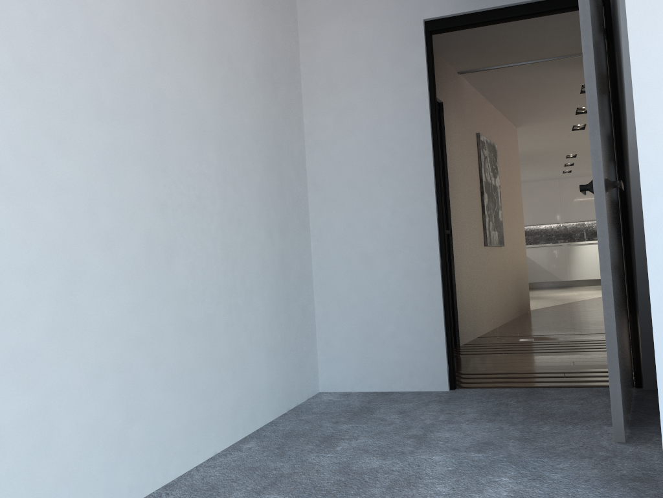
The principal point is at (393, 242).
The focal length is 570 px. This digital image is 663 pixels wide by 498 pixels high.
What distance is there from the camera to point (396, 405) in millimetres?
2895

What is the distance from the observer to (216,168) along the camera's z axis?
2.44m

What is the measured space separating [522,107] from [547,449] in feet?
17.6

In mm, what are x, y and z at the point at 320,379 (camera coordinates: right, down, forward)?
(-431, 795, 3341)

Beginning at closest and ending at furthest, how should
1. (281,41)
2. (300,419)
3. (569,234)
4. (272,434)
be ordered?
(272,434) < (300,419) < (281,41) < (569,234)

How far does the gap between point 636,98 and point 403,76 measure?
1.90 m

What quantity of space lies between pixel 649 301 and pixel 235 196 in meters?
1.94

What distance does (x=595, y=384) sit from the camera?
3.07 m

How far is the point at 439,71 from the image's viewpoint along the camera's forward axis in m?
4.88

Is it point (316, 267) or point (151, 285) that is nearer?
point (151, 285)

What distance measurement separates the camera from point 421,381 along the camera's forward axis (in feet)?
10.5

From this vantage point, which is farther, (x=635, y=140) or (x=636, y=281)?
(x=636, y=281)

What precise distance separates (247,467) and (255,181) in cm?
131

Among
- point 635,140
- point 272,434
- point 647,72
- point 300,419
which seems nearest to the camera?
point 647,72

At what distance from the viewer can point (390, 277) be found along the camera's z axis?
128 inches

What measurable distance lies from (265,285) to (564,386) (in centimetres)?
167

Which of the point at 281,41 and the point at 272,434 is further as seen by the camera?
the point at 281,41

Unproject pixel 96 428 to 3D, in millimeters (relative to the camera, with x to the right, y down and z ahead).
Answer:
(-889, 554, 1702)

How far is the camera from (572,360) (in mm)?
3843

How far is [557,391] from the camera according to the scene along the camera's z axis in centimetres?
298

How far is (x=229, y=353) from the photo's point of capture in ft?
7.98

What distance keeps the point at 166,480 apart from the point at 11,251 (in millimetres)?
973

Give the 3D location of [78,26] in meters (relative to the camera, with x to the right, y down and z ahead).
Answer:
(-0.97, -0.66, 1.75)
